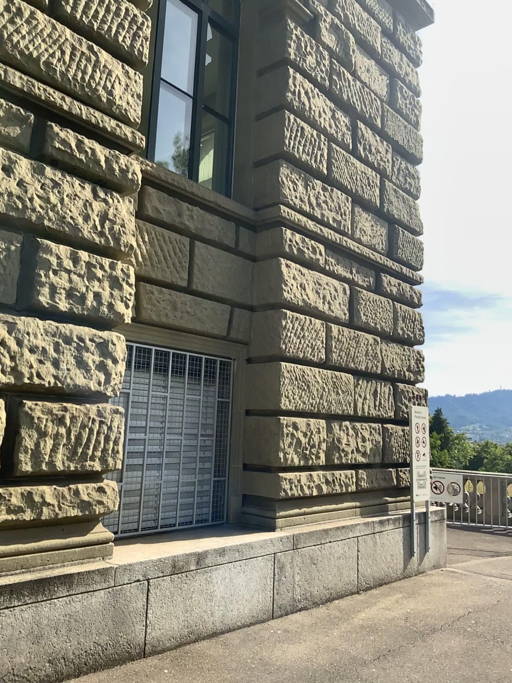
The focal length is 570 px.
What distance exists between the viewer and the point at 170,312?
16.0ft

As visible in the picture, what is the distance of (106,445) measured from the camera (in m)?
3.80

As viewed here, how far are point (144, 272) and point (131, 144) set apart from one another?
97 centimetres

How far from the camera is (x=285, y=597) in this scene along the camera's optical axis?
15.6 feet

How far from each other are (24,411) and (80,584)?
110 centimetres

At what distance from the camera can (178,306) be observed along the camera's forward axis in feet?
16.3

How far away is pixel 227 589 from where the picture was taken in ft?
14.1

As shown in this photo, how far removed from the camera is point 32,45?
12.0 ft

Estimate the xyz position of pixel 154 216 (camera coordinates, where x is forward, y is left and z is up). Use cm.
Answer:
(472, 83, 98)

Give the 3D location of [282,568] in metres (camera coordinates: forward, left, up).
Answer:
(4.76, -0.23, -1.95)

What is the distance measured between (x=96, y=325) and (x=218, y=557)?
197cm

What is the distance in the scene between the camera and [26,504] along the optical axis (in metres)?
3.39

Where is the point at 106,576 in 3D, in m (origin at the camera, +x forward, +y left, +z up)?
(3.57, 0.93, -1.51)

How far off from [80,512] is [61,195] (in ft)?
6.73

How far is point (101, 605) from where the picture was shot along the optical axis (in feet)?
11.5

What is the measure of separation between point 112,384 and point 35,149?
5.24 ft

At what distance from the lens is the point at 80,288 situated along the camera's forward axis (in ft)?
12.4
